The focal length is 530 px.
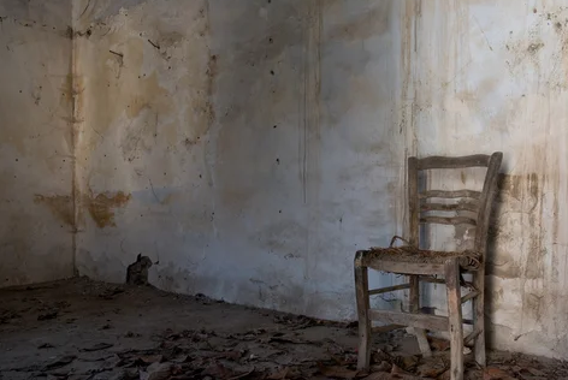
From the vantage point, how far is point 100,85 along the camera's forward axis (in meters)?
5.34

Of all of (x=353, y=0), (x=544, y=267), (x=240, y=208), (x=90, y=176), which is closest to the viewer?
(x=544, y=267)

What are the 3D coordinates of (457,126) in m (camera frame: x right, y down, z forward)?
(1.02, -0.37, 3.08)

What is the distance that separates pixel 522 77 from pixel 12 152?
4.47 metres

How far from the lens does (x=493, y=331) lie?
292 cm

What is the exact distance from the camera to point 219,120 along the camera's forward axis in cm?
434

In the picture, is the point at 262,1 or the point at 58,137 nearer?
the point at 262,1

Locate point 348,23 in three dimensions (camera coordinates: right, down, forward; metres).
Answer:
(0.43, -1.12, 3.56)

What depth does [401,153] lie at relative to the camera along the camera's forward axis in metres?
3.33

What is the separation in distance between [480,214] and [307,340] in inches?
51.3

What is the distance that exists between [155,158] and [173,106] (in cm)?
51

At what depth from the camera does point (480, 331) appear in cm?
265

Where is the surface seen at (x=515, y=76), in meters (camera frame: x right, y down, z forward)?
(1.27, -0.62, 2.87)

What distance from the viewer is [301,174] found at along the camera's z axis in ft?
12.6

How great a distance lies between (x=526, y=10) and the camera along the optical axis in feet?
9.28

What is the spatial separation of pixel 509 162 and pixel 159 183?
3.06 meters

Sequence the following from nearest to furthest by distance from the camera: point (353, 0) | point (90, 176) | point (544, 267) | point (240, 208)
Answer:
1. point (544, 267)
2. point (353, 0)
3. point (240, 208)
4. point (90, 176)

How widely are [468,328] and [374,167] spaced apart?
1.14m

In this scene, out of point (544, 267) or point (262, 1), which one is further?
point (262, 1)

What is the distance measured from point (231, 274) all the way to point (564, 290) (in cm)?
244

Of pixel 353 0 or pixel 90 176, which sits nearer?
pixel 353 0

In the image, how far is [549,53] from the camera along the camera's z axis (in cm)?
276

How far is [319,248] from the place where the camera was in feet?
12.2
